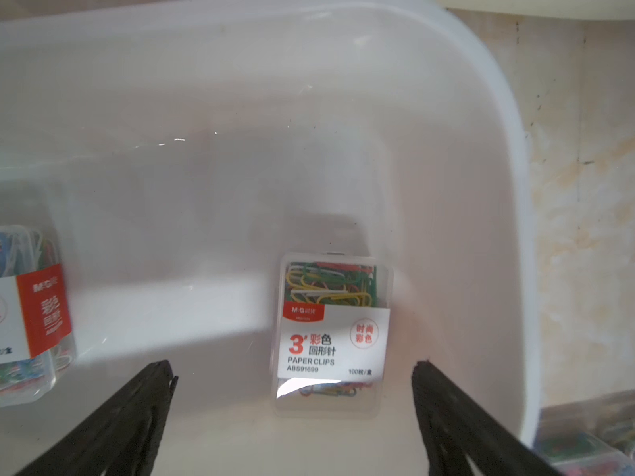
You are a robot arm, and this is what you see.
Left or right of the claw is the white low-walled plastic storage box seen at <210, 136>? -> left
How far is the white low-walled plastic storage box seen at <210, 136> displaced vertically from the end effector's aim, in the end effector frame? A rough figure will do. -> 7 cm up
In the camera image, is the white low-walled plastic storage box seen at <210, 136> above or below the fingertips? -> above
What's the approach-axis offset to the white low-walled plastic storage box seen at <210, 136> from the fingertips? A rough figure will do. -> 7 cm
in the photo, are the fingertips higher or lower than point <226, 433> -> higher
